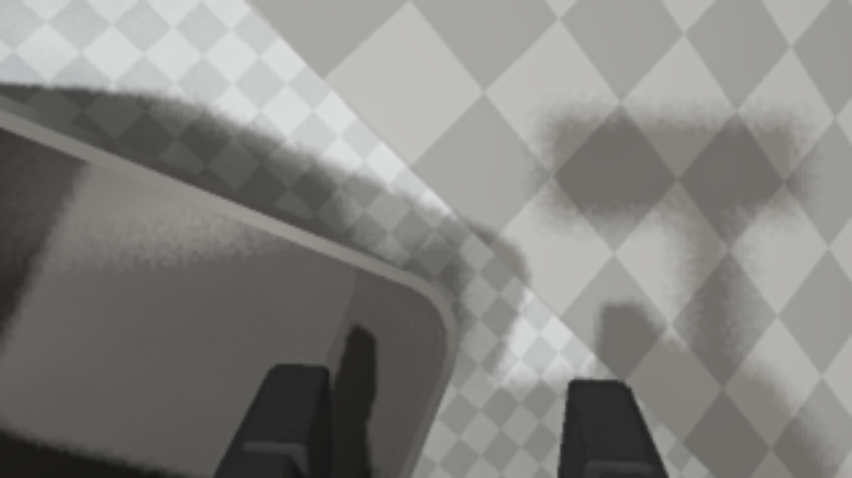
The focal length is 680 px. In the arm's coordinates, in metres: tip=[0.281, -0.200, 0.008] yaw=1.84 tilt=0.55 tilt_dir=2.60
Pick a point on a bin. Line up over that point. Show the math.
Bin: at (33, 362)
Going straight down, the gripper lands at: (366, 342)
Gap right in the image: about -0.072 m
Gap up in the image: about 0.001 m
Image right, in the arm's axes = (cos(yaw), sin(yaw)) = (cos(1.84), sin(1.84)) = (-0.266, 0.964)
Image up, in the arm's axes = (-sin(yaw), cos(yaw)) = (-0.964, -0.266)
Move = gap right * image right + gap up * image up = -0.072 * (-0.266, 0.964) + 0.001 * (-0.964, -0.266) = (0.018, -0.070) m
New position = tip + move = (0.281, -0.200) + (0.018, -0.070) = (0.299, -0.270) m
Length of the move = sqrt(0.018^2 + (-0.070)^2) = 0.072 m
Lined up before moving (within 0.02 m)? 0.072 >= 0.02, so no
